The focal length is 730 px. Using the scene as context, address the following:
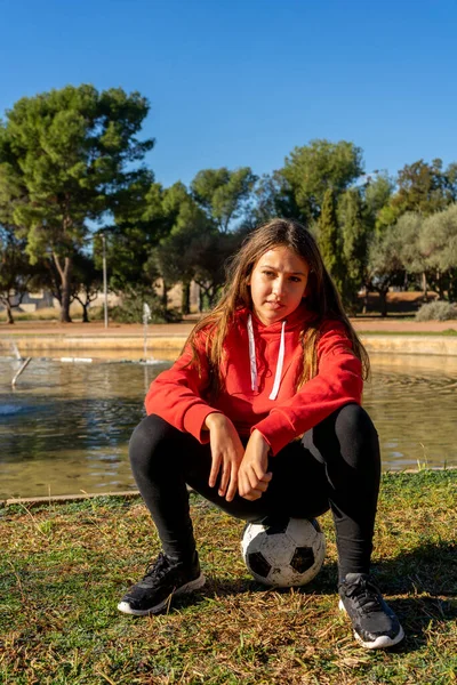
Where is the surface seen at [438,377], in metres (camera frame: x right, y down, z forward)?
(3.48, 0.58, 12.12)

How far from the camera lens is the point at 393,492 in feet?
12.4

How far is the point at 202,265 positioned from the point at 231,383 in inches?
1643

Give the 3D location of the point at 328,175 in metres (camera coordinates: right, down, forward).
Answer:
(8.03, -13.45, 58.59)

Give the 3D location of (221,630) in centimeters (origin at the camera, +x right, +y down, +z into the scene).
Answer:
(-2, 84, 213)

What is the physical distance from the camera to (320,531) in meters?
2.60

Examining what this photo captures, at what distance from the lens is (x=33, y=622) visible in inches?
85.6

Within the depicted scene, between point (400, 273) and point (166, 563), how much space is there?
4223 cm

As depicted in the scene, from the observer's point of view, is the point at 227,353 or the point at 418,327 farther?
the point at 418,327

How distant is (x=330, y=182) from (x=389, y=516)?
56.9 metres

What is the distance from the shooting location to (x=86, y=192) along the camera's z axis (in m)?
36.6

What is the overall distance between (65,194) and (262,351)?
1404 inches

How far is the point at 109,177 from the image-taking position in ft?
117

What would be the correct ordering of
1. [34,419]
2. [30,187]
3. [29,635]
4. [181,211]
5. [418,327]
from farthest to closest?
[181,211], [30,187], [418,327], [34,419], [29,635]

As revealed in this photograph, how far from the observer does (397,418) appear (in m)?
7.72

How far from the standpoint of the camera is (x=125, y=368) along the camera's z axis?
14805 millimetres

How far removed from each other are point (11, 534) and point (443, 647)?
190 centimetres

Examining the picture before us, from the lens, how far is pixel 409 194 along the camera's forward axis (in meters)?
58.8

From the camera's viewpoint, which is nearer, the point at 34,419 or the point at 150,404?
the point at 150,404

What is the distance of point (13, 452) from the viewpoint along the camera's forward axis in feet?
20.2

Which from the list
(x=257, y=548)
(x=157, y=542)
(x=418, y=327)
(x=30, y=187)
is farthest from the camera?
(x=30, y=187)

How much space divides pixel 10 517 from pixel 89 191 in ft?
114

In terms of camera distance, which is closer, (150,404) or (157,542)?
(150,404)
